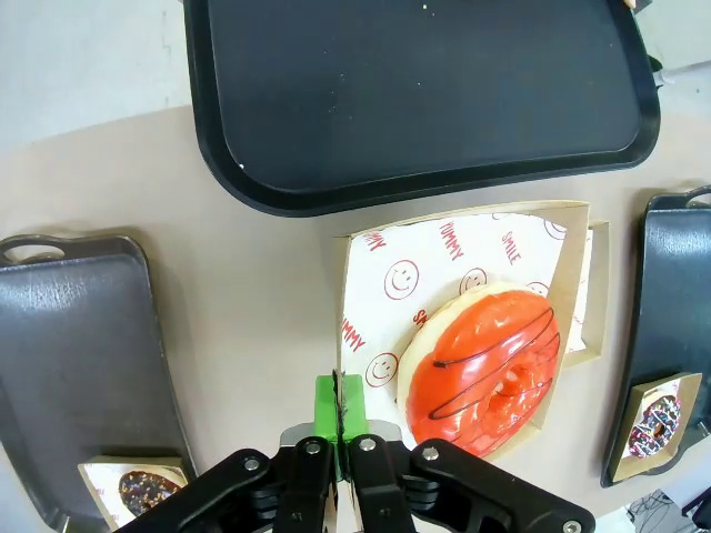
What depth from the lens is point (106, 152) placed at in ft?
1.02

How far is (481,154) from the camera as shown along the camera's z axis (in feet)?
0.99

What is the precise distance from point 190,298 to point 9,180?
241 millimetres

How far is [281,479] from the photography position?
0.09m

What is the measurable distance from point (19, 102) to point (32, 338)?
24.8 centimetres

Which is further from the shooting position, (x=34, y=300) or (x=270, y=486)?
(x=34, y=300)

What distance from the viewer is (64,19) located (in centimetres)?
27.5

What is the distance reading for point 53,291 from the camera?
32.6 cm

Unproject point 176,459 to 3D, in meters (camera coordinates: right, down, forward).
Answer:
(-0.178, 0.191, 0.362)

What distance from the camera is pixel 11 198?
0.30 m

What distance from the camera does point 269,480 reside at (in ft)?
0.30

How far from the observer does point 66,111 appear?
0.30 metres

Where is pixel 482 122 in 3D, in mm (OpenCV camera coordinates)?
(108, -122, 295)

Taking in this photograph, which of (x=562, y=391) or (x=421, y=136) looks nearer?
(x=421, y=136)

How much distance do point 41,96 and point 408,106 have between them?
35.4 cm

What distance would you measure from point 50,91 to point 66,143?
0.06 metres

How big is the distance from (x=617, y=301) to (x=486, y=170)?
231 mm

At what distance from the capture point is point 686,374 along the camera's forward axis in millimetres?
397

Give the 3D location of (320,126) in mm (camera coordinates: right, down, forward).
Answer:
(-21, -112, 289)

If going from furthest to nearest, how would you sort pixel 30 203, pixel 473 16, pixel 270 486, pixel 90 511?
pixel 90 511 > pixel 30 203 > pixel 473 16 > pixel 270 486

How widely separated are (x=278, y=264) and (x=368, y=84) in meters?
0.17

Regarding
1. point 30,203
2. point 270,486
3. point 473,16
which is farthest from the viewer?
point 30,203
